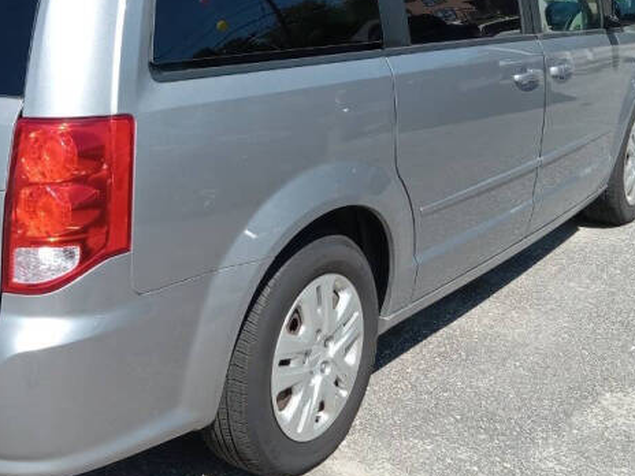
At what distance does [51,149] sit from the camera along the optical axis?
2393mm

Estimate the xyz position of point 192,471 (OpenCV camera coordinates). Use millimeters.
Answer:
(-401, 741, 3340)

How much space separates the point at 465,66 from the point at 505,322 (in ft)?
4.28

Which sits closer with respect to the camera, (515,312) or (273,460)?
(273,460)

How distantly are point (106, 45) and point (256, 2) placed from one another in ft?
2.03

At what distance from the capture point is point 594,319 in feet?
15.4

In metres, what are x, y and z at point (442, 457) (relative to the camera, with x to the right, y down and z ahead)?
(0.40, 0.71, 3.46)

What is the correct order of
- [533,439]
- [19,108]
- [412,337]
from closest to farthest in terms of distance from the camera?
[19,108] < [533,439] < [412,337]

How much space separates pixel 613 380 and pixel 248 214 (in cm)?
191

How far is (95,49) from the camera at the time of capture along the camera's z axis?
8.02 feet

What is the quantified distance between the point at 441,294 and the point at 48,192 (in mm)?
2004

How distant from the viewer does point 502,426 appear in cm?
368

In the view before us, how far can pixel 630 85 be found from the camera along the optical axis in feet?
18.5

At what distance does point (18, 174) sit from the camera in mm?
2401

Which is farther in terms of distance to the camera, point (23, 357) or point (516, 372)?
point (516, 372)

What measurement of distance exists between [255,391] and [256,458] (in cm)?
24

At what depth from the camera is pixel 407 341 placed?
14.5 feet

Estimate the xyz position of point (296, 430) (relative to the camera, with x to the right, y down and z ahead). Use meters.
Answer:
(-0.07, 0.59, 3.22)

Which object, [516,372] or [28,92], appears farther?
[516,372]

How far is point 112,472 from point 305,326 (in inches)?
31.2

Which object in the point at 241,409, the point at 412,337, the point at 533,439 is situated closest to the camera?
the point at 241,409

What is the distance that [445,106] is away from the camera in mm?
3701

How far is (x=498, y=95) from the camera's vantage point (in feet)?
13.4
